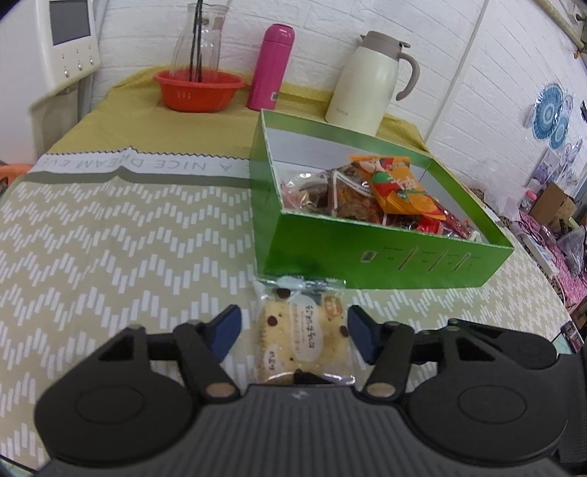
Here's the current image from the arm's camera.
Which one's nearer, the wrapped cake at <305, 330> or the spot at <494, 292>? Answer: The wrapped cake at <305, 330>.
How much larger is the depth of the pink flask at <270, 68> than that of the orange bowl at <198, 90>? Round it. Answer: 3 inches.
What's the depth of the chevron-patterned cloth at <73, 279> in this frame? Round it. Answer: 6 inches.
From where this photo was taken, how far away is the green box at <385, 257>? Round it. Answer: 8 inches.
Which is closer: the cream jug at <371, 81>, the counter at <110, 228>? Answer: The counter.
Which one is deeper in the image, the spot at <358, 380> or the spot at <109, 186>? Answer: The spot at <109, 186>.
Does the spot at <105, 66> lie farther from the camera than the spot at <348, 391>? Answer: Yes.
